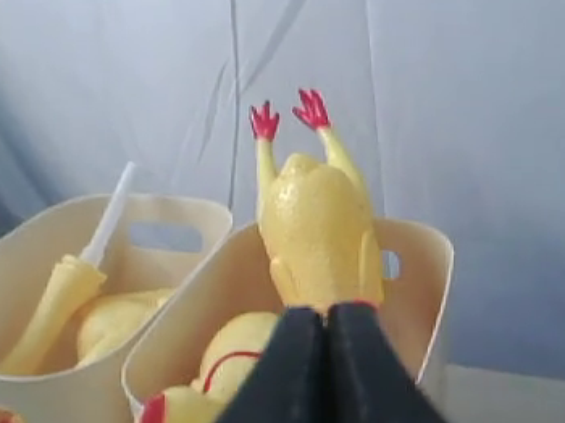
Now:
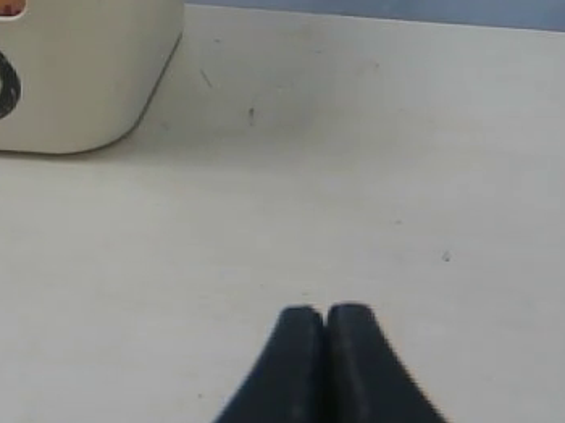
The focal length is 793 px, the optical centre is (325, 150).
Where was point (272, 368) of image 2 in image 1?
on the gripper
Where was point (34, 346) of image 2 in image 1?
out of view
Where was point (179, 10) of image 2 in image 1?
[444, 405]
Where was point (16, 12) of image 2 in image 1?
out of view
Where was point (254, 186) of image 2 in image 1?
out of view
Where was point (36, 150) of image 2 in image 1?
out of view
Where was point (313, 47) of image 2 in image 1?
out of view
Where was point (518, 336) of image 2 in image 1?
out of view
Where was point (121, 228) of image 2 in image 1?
out of view
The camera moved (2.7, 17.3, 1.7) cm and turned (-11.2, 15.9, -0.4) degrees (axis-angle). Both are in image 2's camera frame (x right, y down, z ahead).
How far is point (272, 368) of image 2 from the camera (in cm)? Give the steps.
Same point in image 1: it moves with the camera, so can't triangulate
Depth by eye ≈ 9.5 cm
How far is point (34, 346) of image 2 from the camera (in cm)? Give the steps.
Same point in image 1: out of view, so can't triangulate
Depth by eye ≈ 35.4 cm
